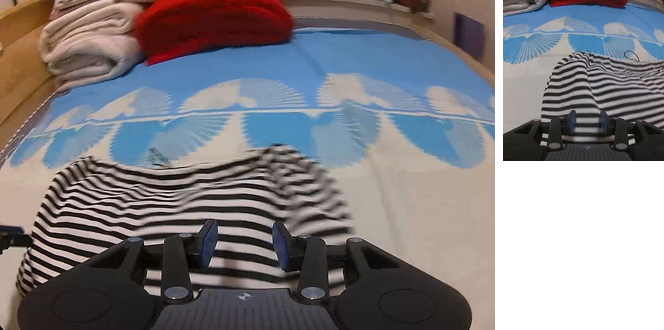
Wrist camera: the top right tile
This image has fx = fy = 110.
> The spot at pixel (513, 105) or the spot at pixel (517, 37): which one is nearer the camera? Reply in plain English.
Looks like the spot at pixel (513, 105).
> am i right that the spot at pixel (572, 26) is further from camera than the spot at pixel (526, 46)
Write 1 for yes and 0 for no.
1
> Does the spot at pixel (532, 63) sit beyond the 7.7 inches mark from the camera? Write 1 for yes and 0 for no.
1
> Depth to the spot at pixel (528, 46), please. (Unit: inches) Reply in plain English.
It's roughly 15 inches from the lens.
